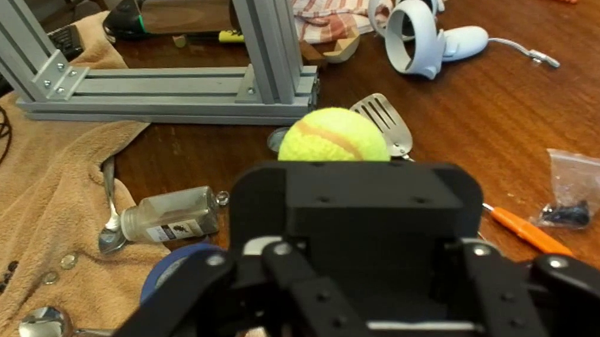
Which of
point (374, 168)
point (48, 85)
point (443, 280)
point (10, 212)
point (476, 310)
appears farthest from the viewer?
point (48, 85)

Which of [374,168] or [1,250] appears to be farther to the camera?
[1,250]

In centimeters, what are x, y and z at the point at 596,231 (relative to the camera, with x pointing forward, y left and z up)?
(43.3, -28.4, -6.1)

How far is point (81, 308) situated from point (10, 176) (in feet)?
0.915

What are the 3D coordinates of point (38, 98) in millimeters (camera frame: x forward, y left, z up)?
(642, 396, 107)

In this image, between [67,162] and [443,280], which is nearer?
[443,280]

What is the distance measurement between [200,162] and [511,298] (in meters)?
0.512

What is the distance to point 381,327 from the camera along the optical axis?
97 millimetres

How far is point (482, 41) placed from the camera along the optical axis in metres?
0.606

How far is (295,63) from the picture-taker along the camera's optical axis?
21.76 inches

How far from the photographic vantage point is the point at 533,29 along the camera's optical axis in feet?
2.081

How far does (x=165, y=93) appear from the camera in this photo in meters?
0.618

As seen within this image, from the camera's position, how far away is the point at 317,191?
0.478ft

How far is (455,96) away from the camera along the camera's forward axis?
577 millimetres

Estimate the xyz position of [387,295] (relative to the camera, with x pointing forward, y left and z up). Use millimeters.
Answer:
(140, -28, -41)

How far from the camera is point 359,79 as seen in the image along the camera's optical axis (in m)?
0.627

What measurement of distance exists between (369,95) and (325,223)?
491mm

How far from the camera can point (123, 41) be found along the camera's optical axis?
2.628 feet

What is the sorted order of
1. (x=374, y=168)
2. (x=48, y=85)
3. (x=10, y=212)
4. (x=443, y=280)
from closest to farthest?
1. (x=443, y=280)
2. (x=374, y=168)
3. (x=10, y=212)
4. (x=48, y=85)

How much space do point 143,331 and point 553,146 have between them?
20.70 inches

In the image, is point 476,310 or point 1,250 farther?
point 1,250

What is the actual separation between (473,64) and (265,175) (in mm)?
530

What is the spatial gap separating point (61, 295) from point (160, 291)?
44.7 centimetres
